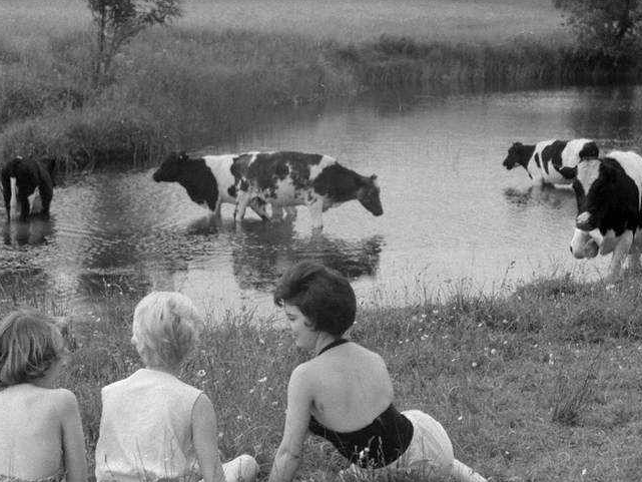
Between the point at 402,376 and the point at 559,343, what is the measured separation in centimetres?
152

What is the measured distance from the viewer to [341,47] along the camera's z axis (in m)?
33.7

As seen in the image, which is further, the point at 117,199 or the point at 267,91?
the point at 267,91

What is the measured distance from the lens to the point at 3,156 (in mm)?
19916

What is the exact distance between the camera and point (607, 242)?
42.7 feet

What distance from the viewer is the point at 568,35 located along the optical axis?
4039 centimetres

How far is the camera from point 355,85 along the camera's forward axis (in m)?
32.9

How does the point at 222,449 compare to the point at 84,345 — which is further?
the point at 84,345

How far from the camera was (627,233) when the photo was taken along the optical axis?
13059 millimetres

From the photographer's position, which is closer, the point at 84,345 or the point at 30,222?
the point at 84,345

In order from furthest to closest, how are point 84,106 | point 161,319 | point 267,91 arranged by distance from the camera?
point 267,91 > point 84,106 > point 161,319

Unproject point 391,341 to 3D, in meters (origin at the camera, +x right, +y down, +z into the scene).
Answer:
(0.50, 0.71, 9.02)

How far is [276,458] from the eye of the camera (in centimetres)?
555

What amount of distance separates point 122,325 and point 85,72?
1470 centimetres

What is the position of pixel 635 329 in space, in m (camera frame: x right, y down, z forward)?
(2.28, 0.64, 9.24)

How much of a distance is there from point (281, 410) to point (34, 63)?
18.2 meters

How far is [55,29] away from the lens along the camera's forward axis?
2651cm

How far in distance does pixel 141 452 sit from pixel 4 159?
15500 mm

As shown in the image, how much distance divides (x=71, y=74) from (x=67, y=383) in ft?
56.6

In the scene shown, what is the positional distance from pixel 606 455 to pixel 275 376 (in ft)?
7.39

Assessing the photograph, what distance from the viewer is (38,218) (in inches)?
656

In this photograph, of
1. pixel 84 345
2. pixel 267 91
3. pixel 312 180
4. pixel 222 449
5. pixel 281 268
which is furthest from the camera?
pixel 267 91

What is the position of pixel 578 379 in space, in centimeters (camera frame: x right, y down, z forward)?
(153, 82, 758)
